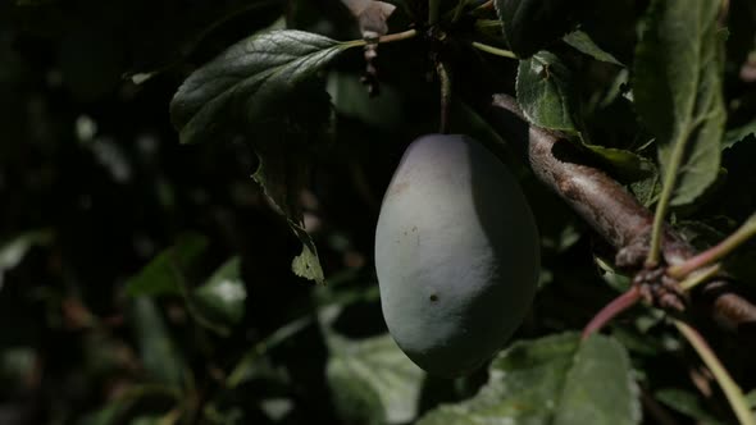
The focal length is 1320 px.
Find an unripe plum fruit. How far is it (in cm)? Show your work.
Location: (455, 255)
Opposite edges: (452, 135), (455, 375)
Apparent span = √((455 − 452)² + (375 − 135)²) = 240 px
Real span ≈ 4.7 cm
Depth = focal length × real span ÷ apparent span = 1320 × 4.7 ÷ 240 = 25.9 cm
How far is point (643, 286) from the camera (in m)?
0.24
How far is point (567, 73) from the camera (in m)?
0.29
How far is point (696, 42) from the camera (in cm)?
23.9
